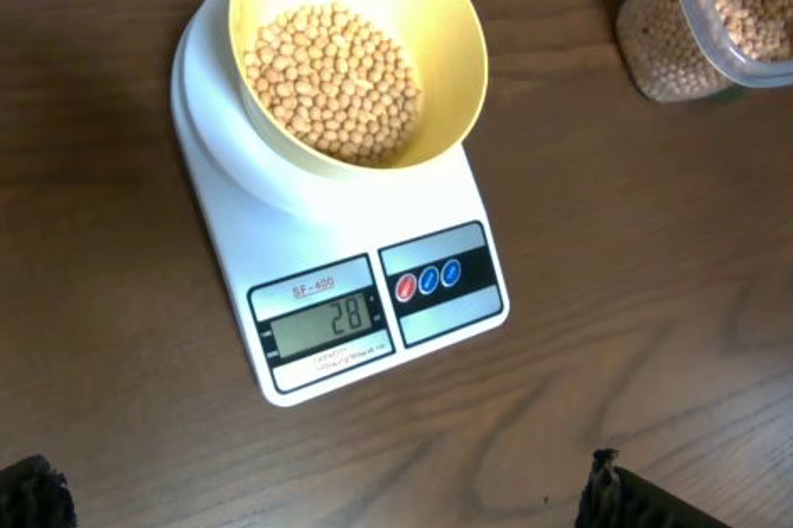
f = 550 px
The gripper is lined up with the bean-filled bowl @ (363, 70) once it moves 1.8 cm right and 5.7 cm up.
The lateral offset of the scale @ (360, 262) from the gripper fingertips is 1.7 cm right.
Measured along the approach axis, the fingertips are short of the scale by 19.6 cm.
The approach depth from the fingertips to the bean-filled bowl is about 22.7 cm.
